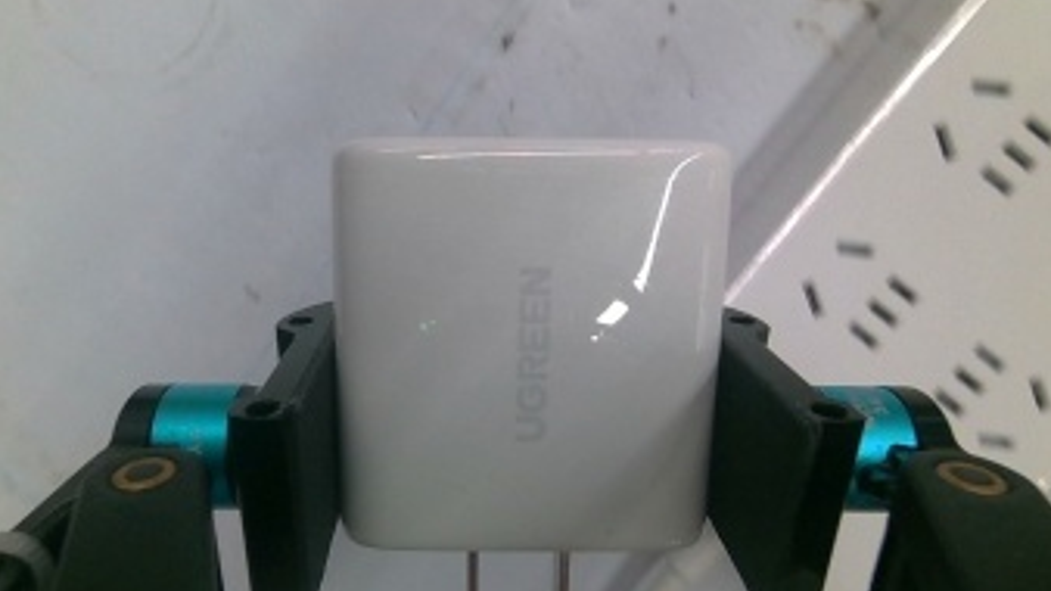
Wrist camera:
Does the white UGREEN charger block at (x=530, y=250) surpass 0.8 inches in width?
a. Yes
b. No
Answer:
a.
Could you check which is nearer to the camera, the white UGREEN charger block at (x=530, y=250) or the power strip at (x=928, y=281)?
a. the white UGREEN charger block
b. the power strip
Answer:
a.
